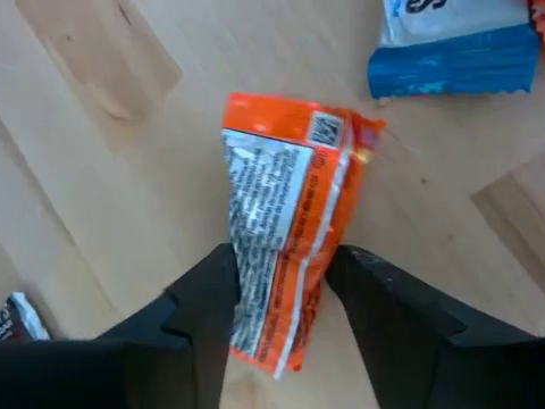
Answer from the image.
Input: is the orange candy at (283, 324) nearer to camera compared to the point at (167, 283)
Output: Yep.
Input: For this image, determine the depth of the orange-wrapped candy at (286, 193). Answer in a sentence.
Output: The camera is separated from the orange-wrapped candy at (286, 193) by 9.0 cm.
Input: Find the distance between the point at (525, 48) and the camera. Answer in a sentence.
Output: Looking through the camera, the point at (525, 48) is about 7.2 cm away.
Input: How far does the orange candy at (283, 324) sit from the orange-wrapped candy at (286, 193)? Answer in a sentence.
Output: The real-world distance between the orange-wrapped candy at (286, 193) and the orange candy at (283, 324) is approximately 3.6 cm.
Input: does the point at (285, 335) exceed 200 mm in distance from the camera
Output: Nope.
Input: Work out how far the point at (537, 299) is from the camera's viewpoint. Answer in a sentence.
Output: In this image, the depth of the point at (537, 299) is roughly 8.8 cm.
